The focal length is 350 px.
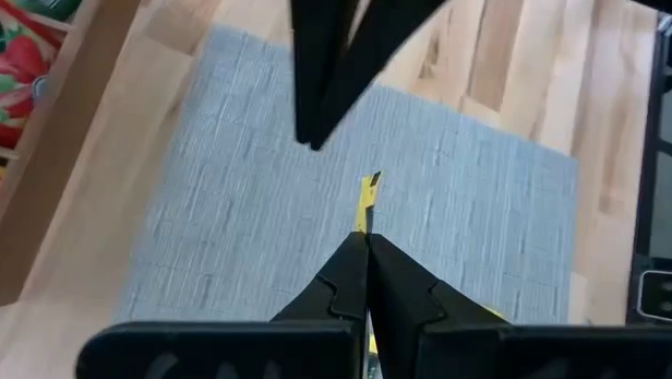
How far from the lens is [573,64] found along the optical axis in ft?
1.23

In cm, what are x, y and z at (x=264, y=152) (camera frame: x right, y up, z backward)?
(-5.4, 2.8, -26.9)

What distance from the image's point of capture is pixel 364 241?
0.10 m

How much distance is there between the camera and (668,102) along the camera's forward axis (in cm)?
40.8

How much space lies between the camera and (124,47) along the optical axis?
25.4 cm

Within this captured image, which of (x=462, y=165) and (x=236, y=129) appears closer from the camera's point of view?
(x=236, y=129)

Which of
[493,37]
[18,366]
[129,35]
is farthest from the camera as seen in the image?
[493,37]

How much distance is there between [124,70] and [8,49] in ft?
0.23

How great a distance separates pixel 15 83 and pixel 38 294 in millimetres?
124

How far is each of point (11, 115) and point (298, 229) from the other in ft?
0.59

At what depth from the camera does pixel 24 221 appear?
199mm

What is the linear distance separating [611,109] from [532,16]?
134 mm

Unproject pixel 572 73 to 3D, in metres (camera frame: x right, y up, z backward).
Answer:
(0.253, 0.124, -0.373)

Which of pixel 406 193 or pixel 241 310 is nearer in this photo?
pixel 241 310

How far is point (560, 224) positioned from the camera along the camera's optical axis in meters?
0.33

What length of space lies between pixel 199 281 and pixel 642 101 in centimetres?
49.8

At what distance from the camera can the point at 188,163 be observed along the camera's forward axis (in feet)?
0.83

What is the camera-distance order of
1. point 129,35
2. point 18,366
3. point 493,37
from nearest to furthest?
point 18,366, point 129,35, point 493,37

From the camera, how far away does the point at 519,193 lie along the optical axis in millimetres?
327

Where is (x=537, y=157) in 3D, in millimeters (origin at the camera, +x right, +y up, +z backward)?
(196, 31, -340)

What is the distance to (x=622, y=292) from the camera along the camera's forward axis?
0.34 metres

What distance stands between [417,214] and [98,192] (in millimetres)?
234

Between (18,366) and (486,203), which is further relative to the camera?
(486,203)
